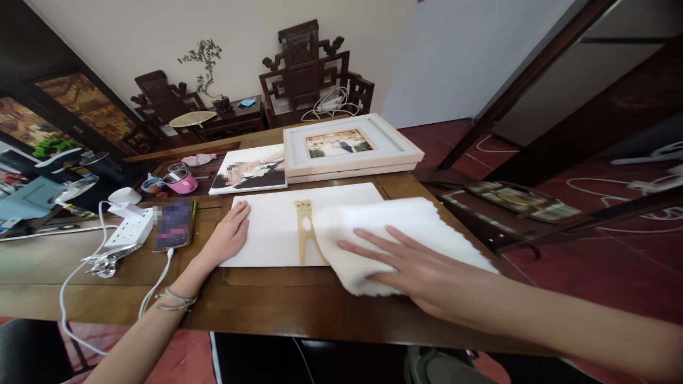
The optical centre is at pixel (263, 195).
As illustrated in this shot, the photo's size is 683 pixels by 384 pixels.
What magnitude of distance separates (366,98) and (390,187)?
896 mm

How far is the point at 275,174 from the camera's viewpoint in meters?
0.436

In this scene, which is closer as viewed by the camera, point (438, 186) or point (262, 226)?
point (262, 226)

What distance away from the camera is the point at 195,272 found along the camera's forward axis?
0.258m

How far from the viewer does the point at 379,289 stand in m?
0.187

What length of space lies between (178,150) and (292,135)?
1.918 feet

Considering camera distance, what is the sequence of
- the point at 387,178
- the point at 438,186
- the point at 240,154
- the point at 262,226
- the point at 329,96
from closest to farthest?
1. the point at 262,226
2. the point at 387,178
3. the point at 240,154
4. the point at 438,186
5. the point at 329,96

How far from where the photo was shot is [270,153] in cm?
52.1

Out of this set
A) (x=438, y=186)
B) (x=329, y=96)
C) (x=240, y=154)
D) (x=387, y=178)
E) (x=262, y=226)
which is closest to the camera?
(x=262, y=226)

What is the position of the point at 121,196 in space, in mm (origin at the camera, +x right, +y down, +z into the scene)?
(-458, 4, 549)

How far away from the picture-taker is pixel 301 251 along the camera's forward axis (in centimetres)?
27.3

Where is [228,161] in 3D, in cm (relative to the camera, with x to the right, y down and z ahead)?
(-11.0, -14.1, 53.0)

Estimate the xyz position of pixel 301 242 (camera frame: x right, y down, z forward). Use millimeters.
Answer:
(63, 102, 283)

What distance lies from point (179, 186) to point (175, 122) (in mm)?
836

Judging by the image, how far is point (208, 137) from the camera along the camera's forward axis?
1185 millimetres

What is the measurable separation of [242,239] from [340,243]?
0.530 feet

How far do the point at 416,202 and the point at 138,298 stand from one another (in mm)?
487

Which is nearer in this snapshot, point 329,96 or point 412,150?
point 412,150

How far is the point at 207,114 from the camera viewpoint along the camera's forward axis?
113.0cm

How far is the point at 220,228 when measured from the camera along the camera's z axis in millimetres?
307

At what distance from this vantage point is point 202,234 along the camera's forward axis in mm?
379

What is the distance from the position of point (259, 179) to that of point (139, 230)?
1.072 feet

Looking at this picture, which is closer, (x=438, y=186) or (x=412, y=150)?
(x=412, y=150)
